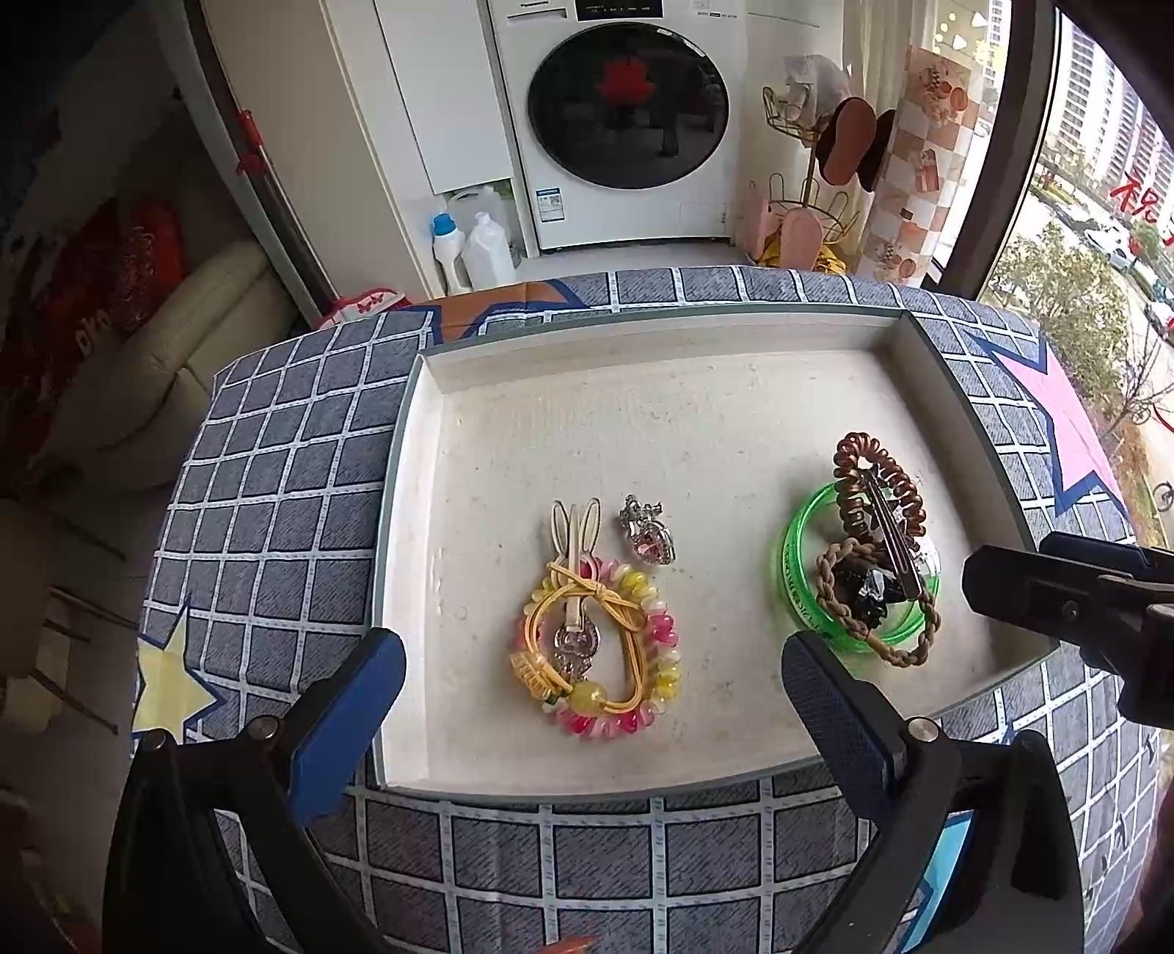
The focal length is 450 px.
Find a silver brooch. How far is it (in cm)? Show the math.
Position in the image: (651, 532)
Edges: (634, 496), (656, 565)
Size in pixels = sqrt((656 - 634)^2 + (565 - 496)^2) = 72 px
Actual size ≈ 3.1 cm
Depth = focal length * actual size / size in pixels = 450 * 3.1 / 72 = 19.4 cm
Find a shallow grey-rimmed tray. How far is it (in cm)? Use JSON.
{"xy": [400, 470], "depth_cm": 19.7}
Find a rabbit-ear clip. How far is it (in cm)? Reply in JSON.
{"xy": [576, 524], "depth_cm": 18.8}
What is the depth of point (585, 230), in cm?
116.6
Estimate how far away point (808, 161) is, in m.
0.905
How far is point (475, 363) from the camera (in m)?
0.235
